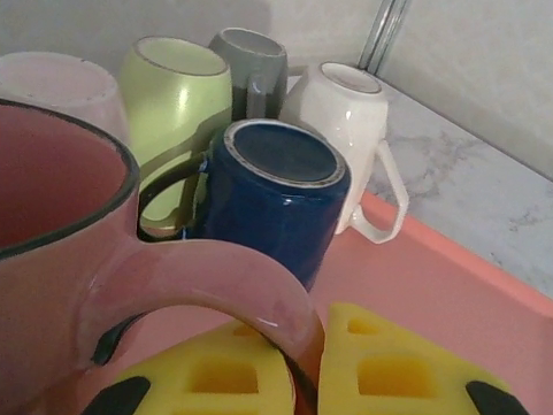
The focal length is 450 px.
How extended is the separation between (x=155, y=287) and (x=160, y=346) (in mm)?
176

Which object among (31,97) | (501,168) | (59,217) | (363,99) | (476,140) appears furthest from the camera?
(476,140)

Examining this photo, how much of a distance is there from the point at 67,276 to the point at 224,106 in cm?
22.2

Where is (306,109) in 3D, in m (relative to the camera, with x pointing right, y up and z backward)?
(0.020, 0.064, -0.293)

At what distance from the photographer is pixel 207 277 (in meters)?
0.071

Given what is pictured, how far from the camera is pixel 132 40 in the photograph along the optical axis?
1.495ft

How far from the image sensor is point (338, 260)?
0.324 m

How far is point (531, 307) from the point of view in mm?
341

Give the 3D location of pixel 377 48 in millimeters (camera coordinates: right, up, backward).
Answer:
(178, 278, -770)

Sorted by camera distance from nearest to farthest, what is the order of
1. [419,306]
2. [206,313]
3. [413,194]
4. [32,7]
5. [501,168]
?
[206,313]
[419,306]
[32,7]
[413,194]
[501,168]

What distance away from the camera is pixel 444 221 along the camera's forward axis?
16.43 inches

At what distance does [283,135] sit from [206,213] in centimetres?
6.5

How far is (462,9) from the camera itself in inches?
26.39

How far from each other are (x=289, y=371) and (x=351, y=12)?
27.83 inches

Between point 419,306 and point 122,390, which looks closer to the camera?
point 122,390

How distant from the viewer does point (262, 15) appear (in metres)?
0.557

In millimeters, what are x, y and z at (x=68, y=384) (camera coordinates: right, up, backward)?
(-36, -30, -80)

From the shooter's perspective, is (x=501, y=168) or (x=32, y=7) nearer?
(x=32, y=7)

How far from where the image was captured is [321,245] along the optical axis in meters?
0.258

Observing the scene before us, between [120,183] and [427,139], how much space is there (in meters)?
0.532

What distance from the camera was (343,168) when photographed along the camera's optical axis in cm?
25.4

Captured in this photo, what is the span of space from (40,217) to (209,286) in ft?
0.231

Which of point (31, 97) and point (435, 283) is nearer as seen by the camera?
point (31, 97)
